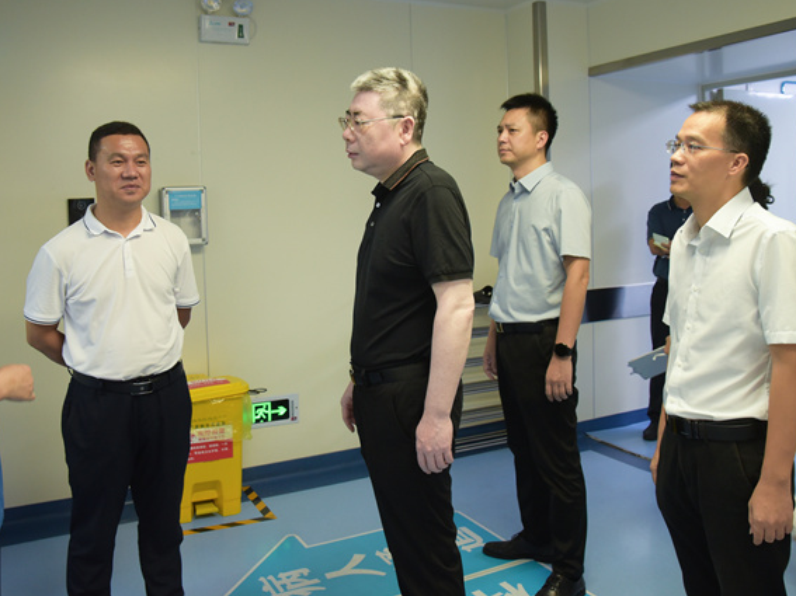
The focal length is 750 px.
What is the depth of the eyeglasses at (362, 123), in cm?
182.5
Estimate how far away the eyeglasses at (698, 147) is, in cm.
196.0
